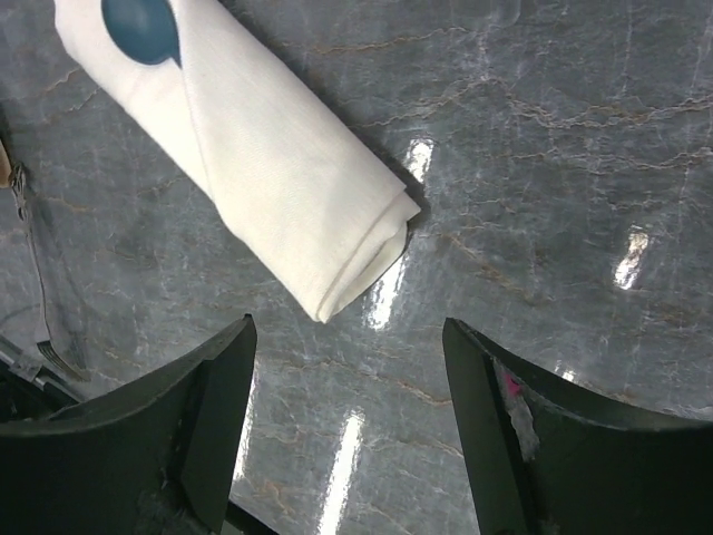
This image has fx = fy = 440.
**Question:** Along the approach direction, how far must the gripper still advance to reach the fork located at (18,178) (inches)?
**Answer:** 9 inches in the pointing direction.

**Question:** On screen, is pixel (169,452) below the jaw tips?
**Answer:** Yes.

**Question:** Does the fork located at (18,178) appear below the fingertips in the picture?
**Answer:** No.

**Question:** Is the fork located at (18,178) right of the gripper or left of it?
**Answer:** The fork located at (18,178)? left.

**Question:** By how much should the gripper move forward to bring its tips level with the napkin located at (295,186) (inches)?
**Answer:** 3 inches or so.

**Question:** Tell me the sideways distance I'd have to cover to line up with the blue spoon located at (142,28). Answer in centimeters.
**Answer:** About 11 centimeters to the left.

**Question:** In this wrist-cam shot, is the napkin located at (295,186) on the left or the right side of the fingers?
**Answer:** left

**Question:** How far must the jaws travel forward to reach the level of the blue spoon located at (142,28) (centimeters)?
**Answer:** The blue spoon located at (142,28) is 17 centimeters ahead.

